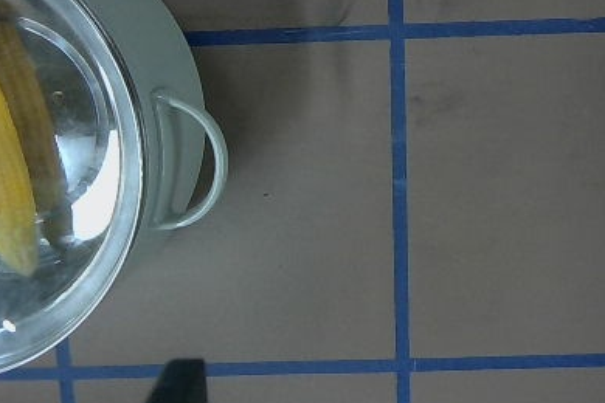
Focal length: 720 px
Measure how far the lid sits above or below the gripper's centerline in the wrist view.
Answer: up: 1.5 cm
If I wanted my jaws lined up with the lid, how far would I slide sideways?
a: right: 21.9 cm b: left: 21.9 cm
Answer: b
I need the approach-axis distance from the fingertips to the lid.
a: 116.5 cm b: 25.5 cm c: 54.5 cm
Answer: b
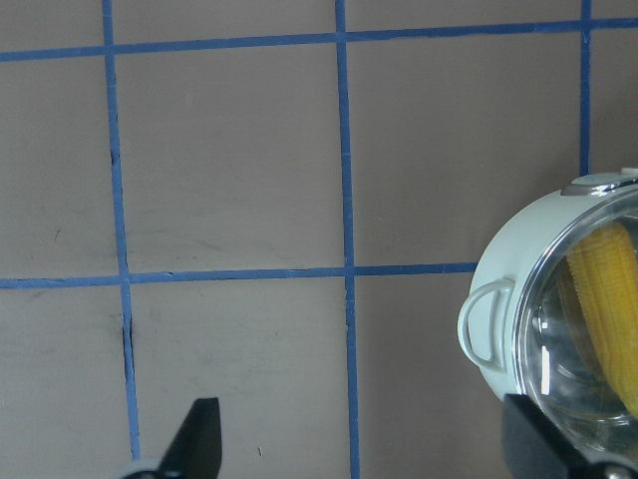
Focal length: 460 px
Measure how far the corn located at 603,266 sits above or below the gripper's centerline in the wrist view.
Answer: up: 1.3 cm
If I wanted my jaws lined up with the lid located at 576,328, how far would I slide sideways?
a: right: 22.9 cm b: left: 22.9 cm
Answer: a
I need the approach-axis distance from the fingertips to the corn located at 603,266.
a: 22.0 cm b: 13.3 cm
Answer: a
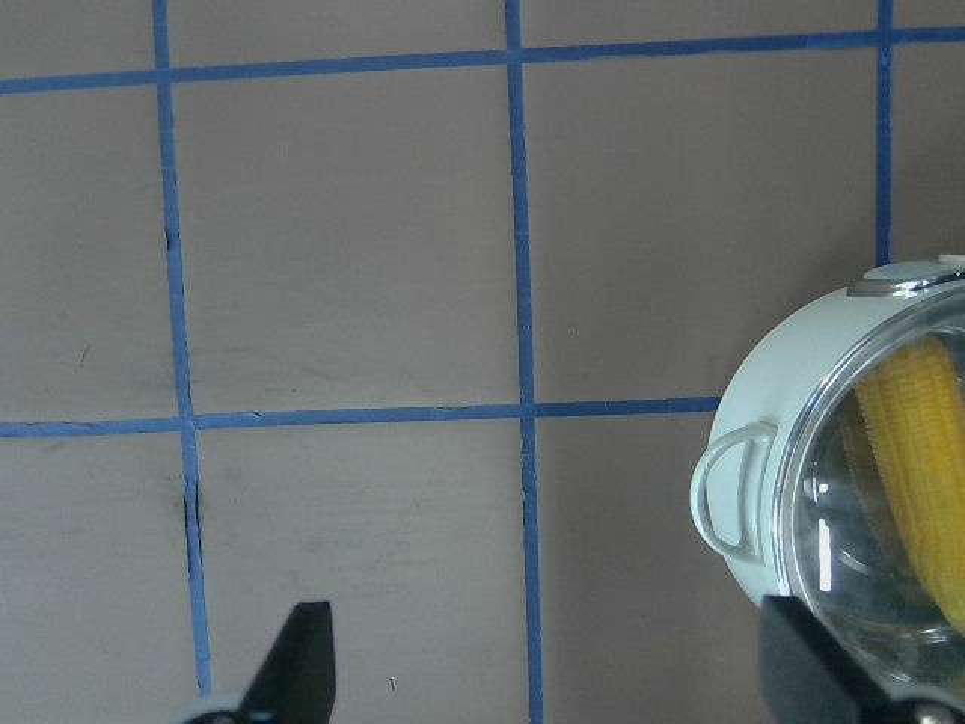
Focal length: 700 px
Measure how far the corn located at 909,398 sits above or below the gripper's centerline in the wrist view.
Answer: up: 1.6 cm
If I wanted my jaws lined up with the corn located at 909,398, how far would I slide sideways?
a: right: 21.8 cm b: left: 21.8 cm
Answer: a
I need the approach-axis distance from the fingertips to the corn located at 909,398.
a: 12.5 cm b: 22.0 cm
Answer: b
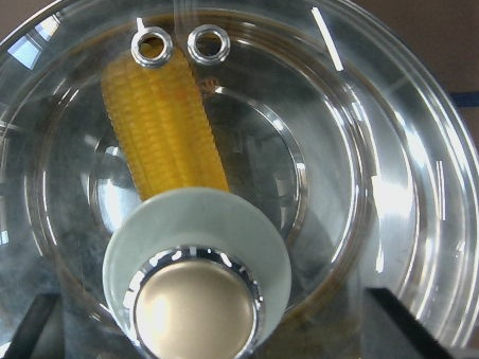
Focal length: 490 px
Measure how far the lid located at 340,138 sits above or below the gripper's centerline in the wrist view.
a: up: 3.7 cm b: down: 3.7 cm
Answer: a
If I wanted my jaws lined up with the lid located at 340,138, how far would I slide sideways?
a: left: 8.3 cm b: right: 8.3 cm
Answer: b
I need the approach-axis distance from the fingertips to the corn.
a: 8.8 cm b: 4.6 cm
Answer: a
